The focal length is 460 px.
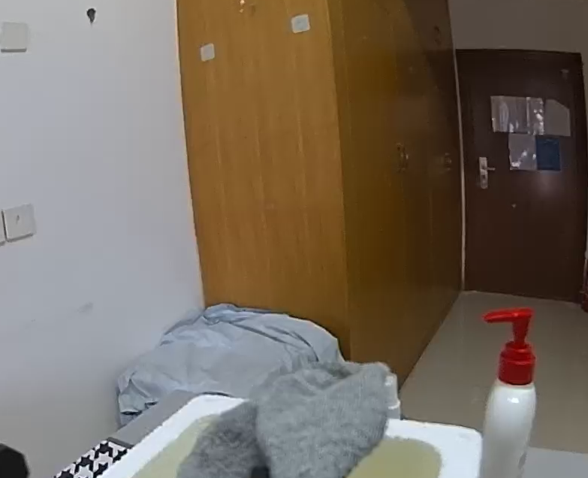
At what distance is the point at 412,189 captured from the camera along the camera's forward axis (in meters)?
2.171

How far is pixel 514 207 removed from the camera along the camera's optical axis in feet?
11.121

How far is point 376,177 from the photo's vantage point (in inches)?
66.65

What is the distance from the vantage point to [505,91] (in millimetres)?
3290

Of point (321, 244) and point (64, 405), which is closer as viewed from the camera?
point (64, 405)

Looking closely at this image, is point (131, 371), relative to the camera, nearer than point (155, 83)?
Yes

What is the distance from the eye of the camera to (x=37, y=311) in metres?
1.093

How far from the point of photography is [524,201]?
334.2 centimetres

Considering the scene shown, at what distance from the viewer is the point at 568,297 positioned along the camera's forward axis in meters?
3.247

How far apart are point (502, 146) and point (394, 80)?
188.2cm

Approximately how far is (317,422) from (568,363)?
264.8cm

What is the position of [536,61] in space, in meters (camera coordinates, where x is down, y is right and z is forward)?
(-1.536, 1.856, 3.122)

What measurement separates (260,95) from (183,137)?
33.9 centimetres

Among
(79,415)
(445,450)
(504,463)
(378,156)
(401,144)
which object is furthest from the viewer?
(401,144)

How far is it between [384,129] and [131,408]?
1357mm

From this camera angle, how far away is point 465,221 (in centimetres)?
359.1

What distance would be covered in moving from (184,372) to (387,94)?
1.315 metres

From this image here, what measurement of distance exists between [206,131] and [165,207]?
0.997 feet

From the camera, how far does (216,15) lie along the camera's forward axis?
1.490m

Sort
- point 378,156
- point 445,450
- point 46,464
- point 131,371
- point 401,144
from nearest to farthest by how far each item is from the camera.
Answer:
1. point 445,450
2. point 46,464
3. point 131,371
4. point 378,156
5. point 401,144

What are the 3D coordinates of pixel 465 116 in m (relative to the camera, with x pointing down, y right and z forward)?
(-1.048, 1.349, 3.470)

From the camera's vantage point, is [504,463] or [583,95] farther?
[583,95]

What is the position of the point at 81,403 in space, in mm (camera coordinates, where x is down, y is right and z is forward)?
(453, -635, 1195)
